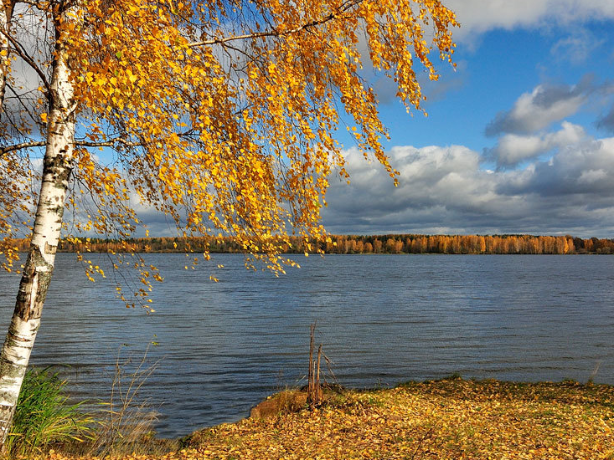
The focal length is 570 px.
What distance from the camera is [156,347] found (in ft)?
82.2

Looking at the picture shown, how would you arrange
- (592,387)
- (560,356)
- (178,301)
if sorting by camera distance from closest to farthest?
(592,387) → (560,356) → (178,301)

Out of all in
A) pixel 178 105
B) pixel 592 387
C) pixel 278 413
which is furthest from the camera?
pixel 592 387

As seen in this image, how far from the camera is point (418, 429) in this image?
10.7 meters

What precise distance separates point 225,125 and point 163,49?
2.11m

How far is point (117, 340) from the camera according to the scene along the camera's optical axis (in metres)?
27.2

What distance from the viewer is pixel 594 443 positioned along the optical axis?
31.9 ft

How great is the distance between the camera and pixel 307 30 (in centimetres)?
829

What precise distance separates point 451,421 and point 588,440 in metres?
2.51

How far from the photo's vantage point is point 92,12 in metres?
6.36

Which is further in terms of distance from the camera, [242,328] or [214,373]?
[242,328]

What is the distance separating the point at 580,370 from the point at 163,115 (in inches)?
807

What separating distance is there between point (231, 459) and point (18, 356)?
343 cm

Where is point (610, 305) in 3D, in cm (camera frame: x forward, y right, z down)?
(4668, 2451, 609)

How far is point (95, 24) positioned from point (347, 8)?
3515 millimetres

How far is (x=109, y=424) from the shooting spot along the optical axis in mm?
11020

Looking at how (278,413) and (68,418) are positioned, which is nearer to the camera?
(68,418)

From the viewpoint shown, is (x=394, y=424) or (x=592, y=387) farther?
(x=592, y=387)

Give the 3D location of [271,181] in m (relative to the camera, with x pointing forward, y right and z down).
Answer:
(8.42, -0.52, -0.72)

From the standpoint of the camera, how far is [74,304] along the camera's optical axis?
42173 mm

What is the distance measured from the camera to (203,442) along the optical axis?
10823 millimetres

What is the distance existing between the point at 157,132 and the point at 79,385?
546 inches

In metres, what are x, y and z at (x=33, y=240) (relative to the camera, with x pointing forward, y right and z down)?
(7.81, -3.73, 0.14)
